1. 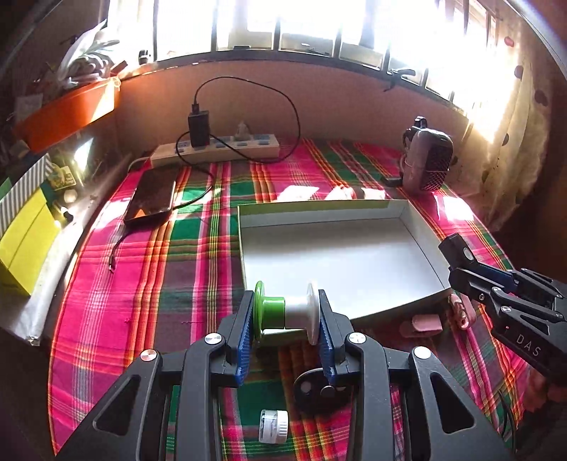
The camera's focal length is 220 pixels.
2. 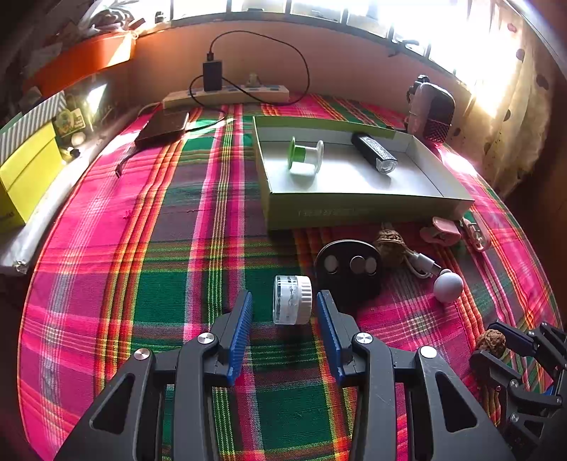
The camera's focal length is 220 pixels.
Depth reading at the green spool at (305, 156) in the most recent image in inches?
7.9 inches
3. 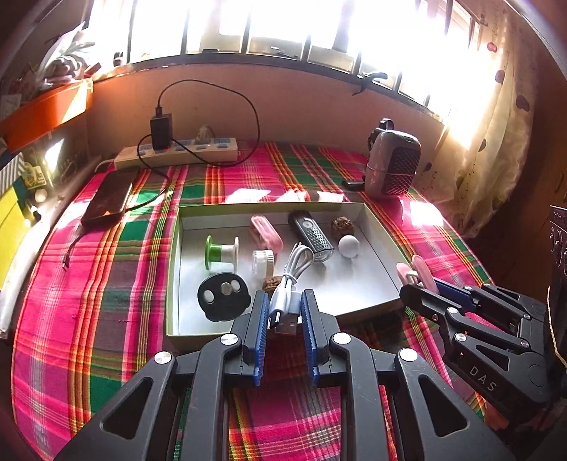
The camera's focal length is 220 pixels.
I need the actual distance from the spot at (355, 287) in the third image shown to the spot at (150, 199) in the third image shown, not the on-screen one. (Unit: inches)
12.0 inches
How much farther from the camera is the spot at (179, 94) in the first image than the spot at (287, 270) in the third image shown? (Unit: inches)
9.2 inches
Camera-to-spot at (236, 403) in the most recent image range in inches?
5.1 inches
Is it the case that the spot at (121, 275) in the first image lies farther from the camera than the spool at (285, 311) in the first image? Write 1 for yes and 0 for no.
1
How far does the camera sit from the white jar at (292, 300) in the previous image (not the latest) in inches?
4.2 inches
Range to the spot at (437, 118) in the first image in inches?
18.5 inches
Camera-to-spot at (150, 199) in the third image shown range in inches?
11.0 inches
